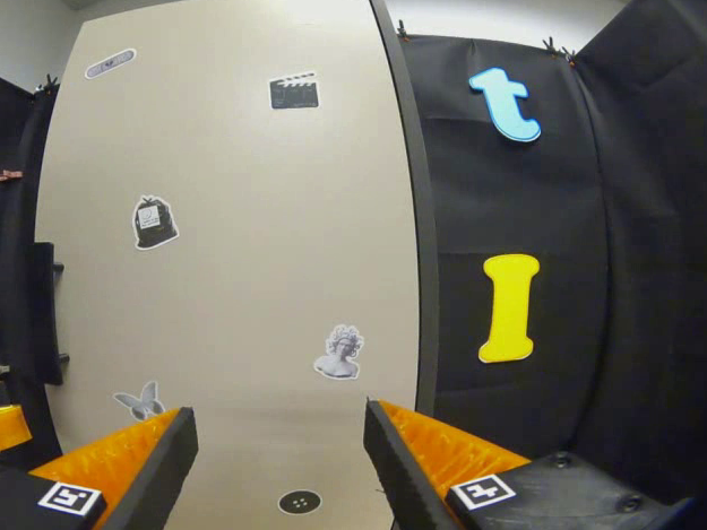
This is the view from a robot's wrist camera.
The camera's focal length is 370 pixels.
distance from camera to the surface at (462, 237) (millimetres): 823
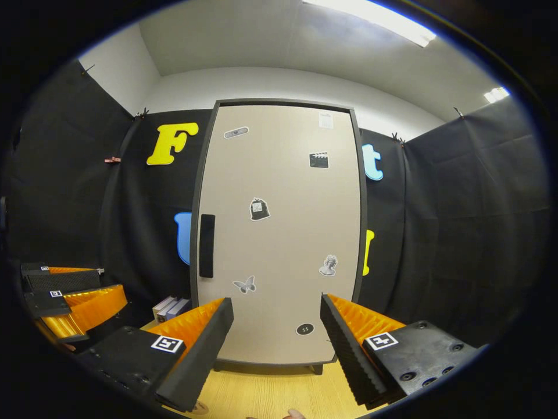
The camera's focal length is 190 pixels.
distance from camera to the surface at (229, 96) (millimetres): 1067
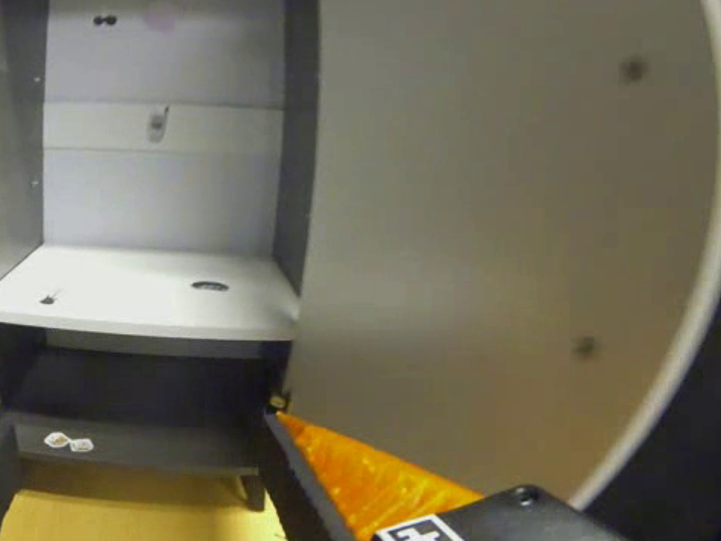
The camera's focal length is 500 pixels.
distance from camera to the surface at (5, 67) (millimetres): 350
